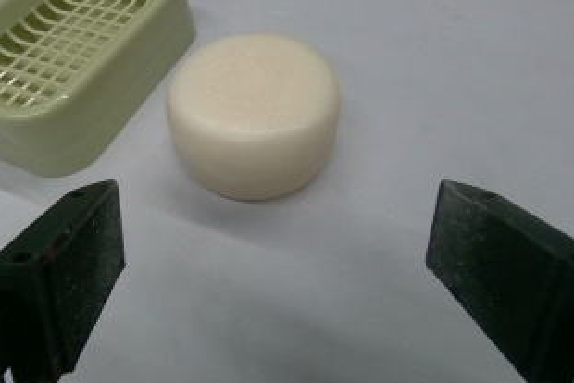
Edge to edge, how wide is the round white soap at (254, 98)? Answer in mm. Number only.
59
